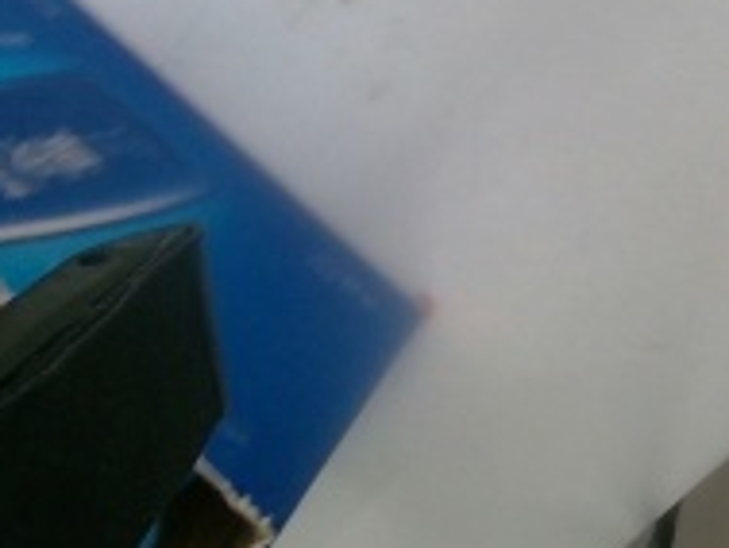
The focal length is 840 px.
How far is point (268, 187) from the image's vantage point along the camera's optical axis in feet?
1.189

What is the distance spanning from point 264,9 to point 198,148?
6.3 centimetres

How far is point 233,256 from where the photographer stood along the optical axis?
0.306m

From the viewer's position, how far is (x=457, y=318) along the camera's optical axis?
14.52 inches

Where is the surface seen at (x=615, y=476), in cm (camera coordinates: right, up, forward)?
(11.3, -9.2, 37.1)

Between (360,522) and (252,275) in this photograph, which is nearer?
(252,275)

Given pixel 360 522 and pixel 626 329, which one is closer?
pixel 626 329

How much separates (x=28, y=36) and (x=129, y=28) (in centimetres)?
5.4

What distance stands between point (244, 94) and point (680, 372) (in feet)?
0.723

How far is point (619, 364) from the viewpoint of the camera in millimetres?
354

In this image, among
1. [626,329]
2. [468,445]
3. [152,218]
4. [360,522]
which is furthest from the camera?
[360,522]

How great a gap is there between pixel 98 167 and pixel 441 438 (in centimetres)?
18.9

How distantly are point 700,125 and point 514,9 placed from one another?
8.8 centimetres

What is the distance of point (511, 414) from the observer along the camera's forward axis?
37.5cm

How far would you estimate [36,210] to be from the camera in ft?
0.839

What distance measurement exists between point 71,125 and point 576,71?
0.183 meters

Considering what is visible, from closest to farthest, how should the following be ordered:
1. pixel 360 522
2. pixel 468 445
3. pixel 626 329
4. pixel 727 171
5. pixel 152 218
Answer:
pixel 152 218, pixel 727 171, pixel 626 329, pixel 468 445, pixel 360 522

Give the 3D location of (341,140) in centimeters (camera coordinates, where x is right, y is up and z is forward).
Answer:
(-0.8, 5.6, 36.0)

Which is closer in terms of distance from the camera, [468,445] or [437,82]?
[437,82]

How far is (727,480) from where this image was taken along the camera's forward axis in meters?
1.012

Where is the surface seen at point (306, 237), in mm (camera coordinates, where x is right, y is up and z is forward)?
(-22, 15, 352)

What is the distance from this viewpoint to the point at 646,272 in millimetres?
339

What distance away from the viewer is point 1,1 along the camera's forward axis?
333 mm
